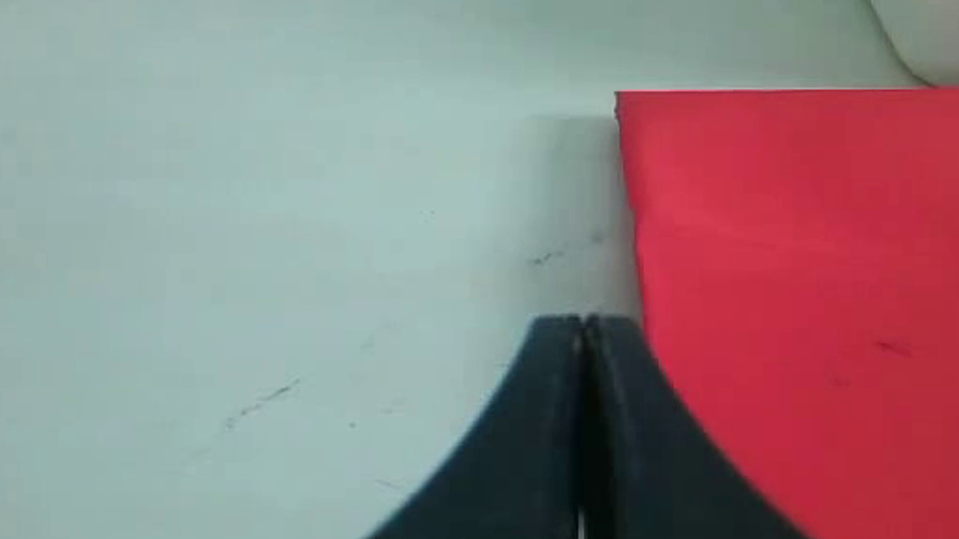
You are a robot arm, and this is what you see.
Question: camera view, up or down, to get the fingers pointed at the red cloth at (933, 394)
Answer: Down.

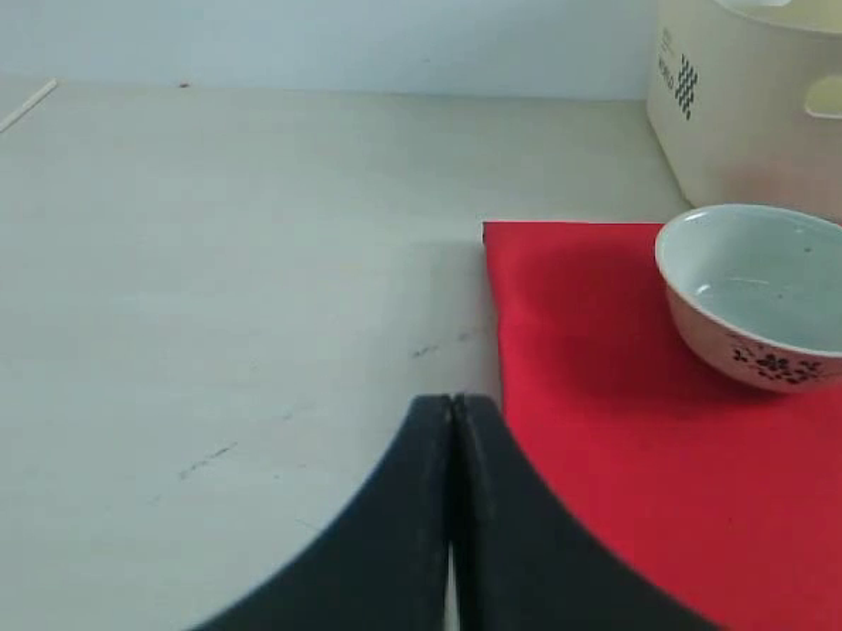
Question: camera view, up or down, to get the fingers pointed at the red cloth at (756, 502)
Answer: Down.

